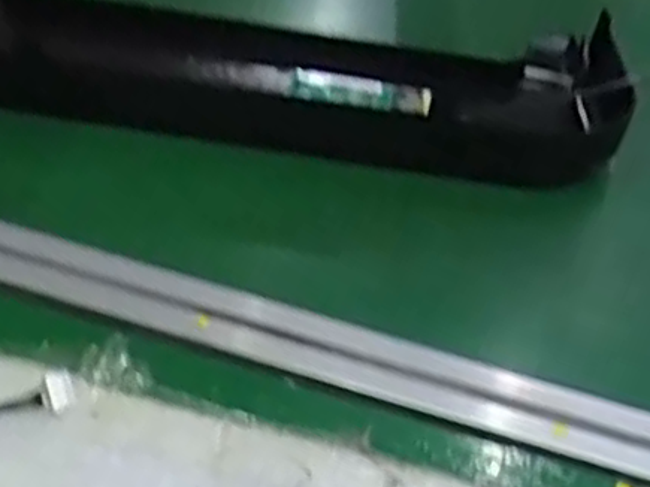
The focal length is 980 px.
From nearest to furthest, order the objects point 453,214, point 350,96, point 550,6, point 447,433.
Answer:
point 447,433
point 453,214
point 350,96
point 550,6

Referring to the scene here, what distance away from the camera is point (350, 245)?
2.000 ft

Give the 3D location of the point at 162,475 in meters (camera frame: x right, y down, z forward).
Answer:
(-0.062, 0.089, 0.369)

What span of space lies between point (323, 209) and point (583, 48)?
246 millimetres

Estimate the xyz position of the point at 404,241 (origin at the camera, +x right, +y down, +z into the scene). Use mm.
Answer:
(48, -1, 599)

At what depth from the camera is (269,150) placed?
596 mm

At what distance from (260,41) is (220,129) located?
0.111 m

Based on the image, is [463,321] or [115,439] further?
[463,321]

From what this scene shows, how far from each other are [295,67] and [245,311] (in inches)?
9.32

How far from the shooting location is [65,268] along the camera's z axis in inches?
18.70

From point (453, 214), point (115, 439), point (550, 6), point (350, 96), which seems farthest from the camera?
point (550, 6)

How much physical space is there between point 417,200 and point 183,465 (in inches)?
10.26

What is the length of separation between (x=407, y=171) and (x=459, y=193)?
1.36 inches

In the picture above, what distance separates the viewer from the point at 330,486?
37.9cm

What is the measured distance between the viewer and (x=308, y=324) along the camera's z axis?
46.4cm

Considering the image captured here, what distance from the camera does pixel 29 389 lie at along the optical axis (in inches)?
15.18

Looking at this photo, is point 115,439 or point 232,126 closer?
point 115,439

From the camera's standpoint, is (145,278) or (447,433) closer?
(447,433)

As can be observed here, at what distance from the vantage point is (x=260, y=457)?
384 millimetres

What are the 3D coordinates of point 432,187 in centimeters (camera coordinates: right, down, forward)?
(6.3, -3.3, 58.3)

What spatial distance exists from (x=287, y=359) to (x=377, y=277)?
177mm

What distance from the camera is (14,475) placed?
0.357 meters

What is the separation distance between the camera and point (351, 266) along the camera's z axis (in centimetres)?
61.4
